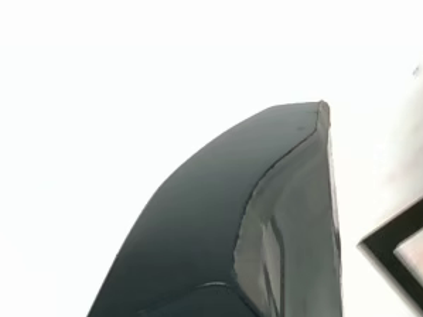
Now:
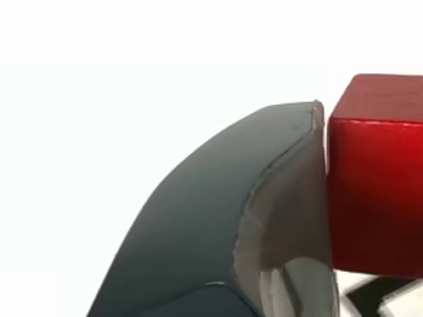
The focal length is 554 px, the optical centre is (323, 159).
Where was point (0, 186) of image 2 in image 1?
[27, 170]
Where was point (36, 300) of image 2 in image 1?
[64, 280]
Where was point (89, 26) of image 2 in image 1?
[113, 8]
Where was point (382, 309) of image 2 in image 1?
[397, 250]
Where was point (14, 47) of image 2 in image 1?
[39, 34]
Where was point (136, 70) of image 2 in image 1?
[159, 46]
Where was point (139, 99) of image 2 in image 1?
[162, 74]
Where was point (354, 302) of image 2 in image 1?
[371, 246]
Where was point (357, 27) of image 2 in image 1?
out of view
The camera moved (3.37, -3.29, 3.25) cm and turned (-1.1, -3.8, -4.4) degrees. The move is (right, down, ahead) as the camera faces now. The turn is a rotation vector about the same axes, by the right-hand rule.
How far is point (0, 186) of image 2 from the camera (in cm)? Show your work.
Same point in image 1: (27, 170)
Lens distortion: small
Without the rotation = (27, 170) rotated by (1.1, 3.8, 4.4) degrees = (73, 139)
Shift in x = 73 − 0 = 73 px
Pixels from centre = 73 − 323 = -250 px
Depth = (focal length × move right − pixels from centre × move ahead) / shift = (554 × 3.37 − (-250) × 3.25) / 73 = (1866.98 − (-812.5)) / 73 = 2679.48 / 73 = 36.7 cm
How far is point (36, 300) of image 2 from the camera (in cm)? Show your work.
Same point in image 1: (64, 280)
Lens distortion: small
Without the rotation = (64, 280) rotated by (1.1, 3.8, 4.4) degrees = (101, 247)
Shift in x = 101 − 36 = 65 px
Pixels from centre = 101 − 323 = -222 px
Depth = (focal length × move right − pixels from centre × move ahead) / shift = (554 × 3.37 − (-222) × 3.25) / 65 = (1866.98 − (-721.5)) / 65 = 2588.48 / 65 = 39.8 cm
